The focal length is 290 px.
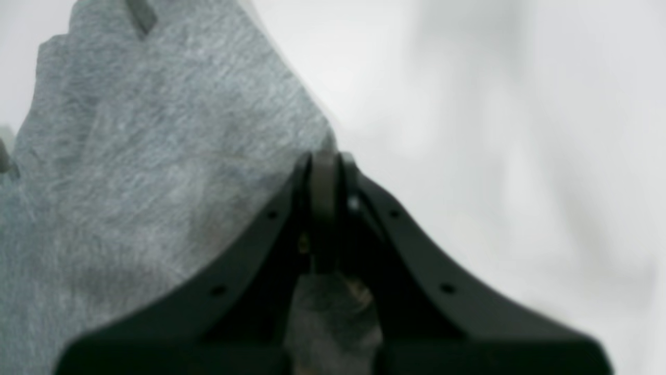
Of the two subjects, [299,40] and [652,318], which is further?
[299,40]

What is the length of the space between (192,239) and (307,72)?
8.9cm

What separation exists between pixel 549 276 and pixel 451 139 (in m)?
0.059

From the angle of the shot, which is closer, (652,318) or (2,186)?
(652,318)

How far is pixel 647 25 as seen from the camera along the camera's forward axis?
0.103 meters

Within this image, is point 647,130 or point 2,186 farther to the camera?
point 2,186

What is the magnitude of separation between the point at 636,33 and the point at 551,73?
0.033 metres

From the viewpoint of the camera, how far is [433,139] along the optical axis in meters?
0.113

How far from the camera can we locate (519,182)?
0.344ft

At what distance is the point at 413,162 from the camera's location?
0.113 metres

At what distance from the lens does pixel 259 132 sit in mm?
123

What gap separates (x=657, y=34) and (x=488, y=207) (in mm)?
89

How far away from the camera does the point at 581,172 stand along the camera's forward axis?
0.333 feet

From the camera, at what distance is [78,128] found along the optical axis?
0.442ft

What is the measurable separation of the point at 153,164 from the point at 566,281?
17.2 cm

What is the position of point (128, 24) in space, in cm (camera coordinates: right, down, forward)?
(-9.7, -7.7, 13.2)

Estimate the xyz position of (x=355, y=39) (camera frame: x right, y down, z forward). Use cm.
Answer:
(0.9, -6.5, 12.5)

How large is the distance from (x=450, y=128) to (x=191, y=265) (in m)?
0.122

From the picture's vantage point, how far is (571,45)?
0.107m

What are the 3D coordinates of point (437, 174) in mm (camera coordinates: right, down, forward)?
(40, -5, 111)

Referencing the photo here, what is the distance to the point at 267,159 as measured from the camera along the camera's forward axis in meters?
0.122
